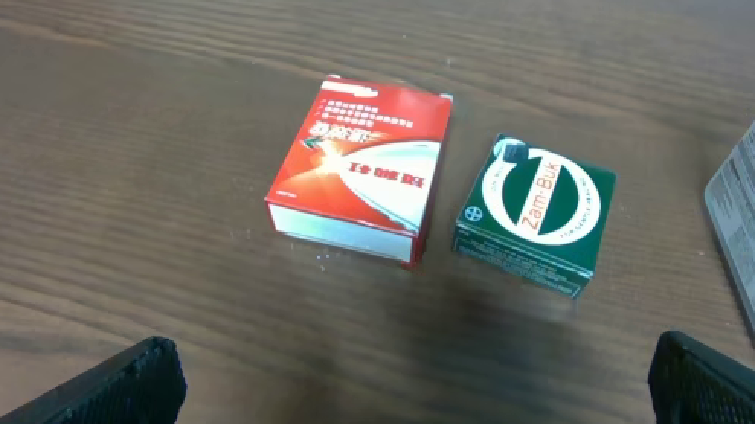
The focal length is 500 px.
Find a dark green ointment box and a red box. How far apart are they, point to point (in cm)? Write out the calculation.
Dark green ointment box: at (534, 209), depth ≈ 22.7 cm
Red box: at (348, 197), depth ≈ 22.3 cm
Difference in the image plane ≈ 8.5 cm
Depth difference = 22.7 − 22.3 = 0.4 cm
Total distance = √(difference in the image plane² + depth difference²) = √(8.5² + 0.4²) = 8.5 cm
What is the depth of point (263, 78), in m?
0.31
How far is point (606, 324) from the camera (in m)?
0.22
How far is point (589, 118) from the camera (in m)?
0.30
